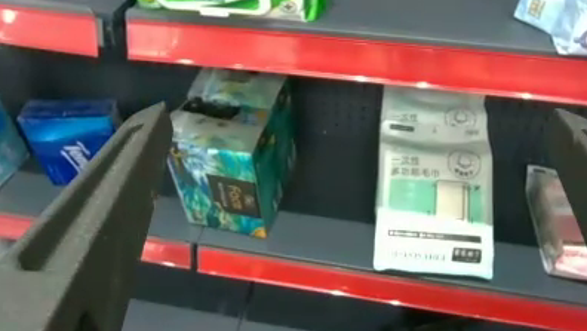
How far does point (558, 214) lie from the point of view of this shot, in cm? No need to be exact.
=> Depth: 76 cm.
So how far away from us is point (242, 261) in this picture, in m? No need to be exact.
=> I'd estimate 0.82 m.
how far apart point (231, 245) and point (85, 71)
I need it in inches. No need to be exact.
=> Approximately 18 in.
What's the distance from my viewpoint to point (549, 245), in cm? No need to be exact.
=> Its depth is about 74 cm.
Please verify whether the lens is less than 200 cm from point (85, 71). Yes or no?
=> yes
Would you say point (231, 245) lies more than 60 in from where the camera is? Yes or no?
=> no
